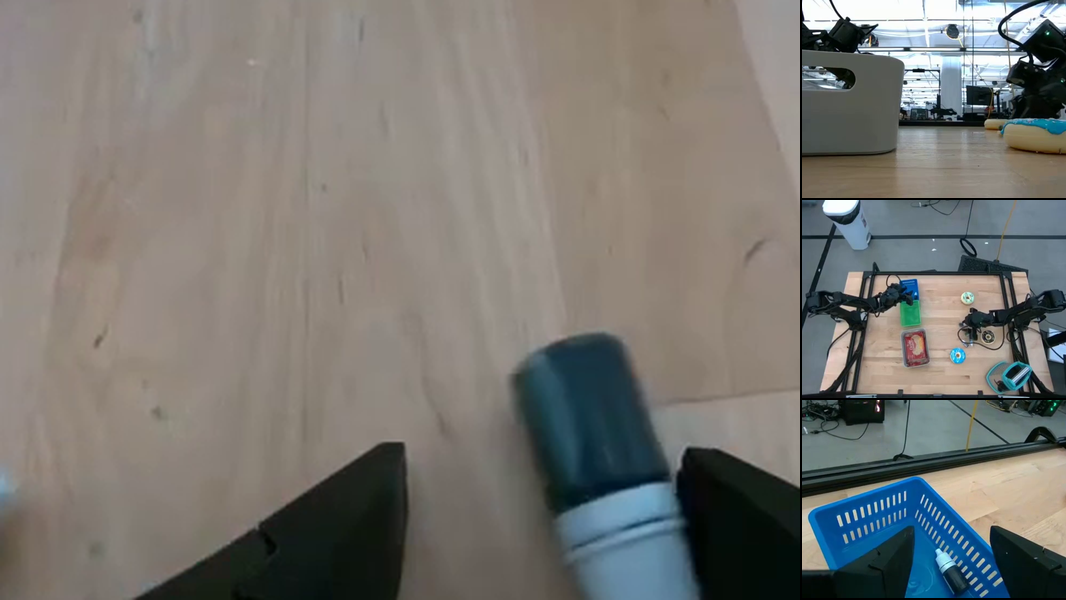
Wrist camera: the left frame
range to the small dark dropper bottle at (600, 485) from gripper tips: 1.5 cm
